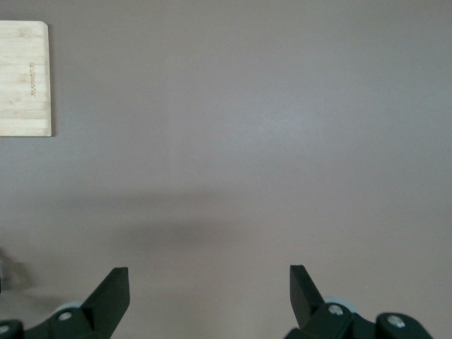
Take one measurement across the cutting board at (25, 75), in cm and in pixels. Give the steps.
True span: about 23.9 cm
Edge pixels: (25, 21), (25, 135)
Span in the image = 135 - 21 = 114 px
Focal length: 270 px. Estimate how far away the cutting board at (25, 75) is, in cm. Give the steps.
Depth = focal length * true span / span in the image = 270 * 23.9 / 114 = 56.6 cm
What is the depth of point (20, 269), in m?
0.63
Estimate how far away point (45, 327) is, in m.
0.10
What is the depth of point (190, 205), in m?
0.61
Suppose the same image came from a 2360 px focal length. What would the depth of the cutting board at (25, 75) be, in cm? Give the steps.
Depth = focal length * true span / span in the image = 2360 * 23.9 / 114 = 494.8 cm
